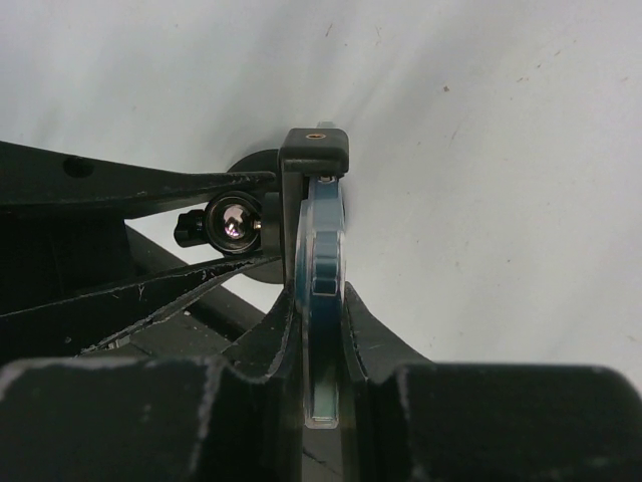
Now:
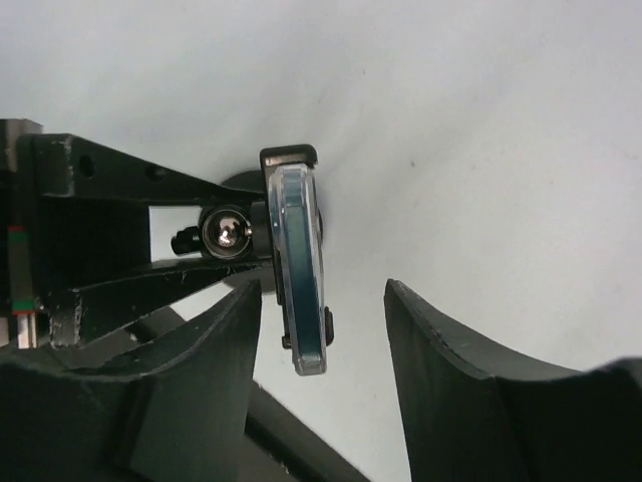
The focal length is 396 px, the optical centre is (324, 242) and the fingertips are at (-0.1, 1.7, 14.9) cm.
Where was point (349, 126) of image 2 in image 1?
[366, 56]
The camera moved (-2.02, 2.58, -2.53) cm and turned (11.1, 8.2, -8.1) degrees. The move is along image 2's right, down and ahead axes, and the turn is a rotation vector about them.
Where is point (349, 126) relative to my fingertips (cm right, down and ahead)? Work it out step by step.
In image 1: (366, 56)
Lens distortion: small
Corrected for the turn = (366, 56) rotated by (-11.1, -8.2, 8.1) degrees = (327, 147)
Parallax in x = 327 − 349 = -22 px
Pixels from centre = 327 − 324 = 3 px
Depth = (focal length × move right − pixels from centre × move ahead) ÷ parallax = (396 × (-2.02) − 3 × (-2.53)) ÷ (-22) = (-799.92 − (-7.59)) ÷ (-22) = -792.33 ÷ (-22) = 36.0 cm
Right of the camera = (x − centre x) × depth ÷ focal length = (349 − 324) × 36.0 ÷ 396 = 2.3 cm
Down from the camera = (y − centre y) × depth ÷ focal length = (126 − 242) × 36.0 ÷ 396 = -10.5 cm
Offset = (right, down, depth) − fingertips = (2.3, -10.5, 36.0) − (-0.1, 1.7, 14.9) = (2.4, -12.2, 21.1) cm
If I closed now, would that point be between the fingertips? no
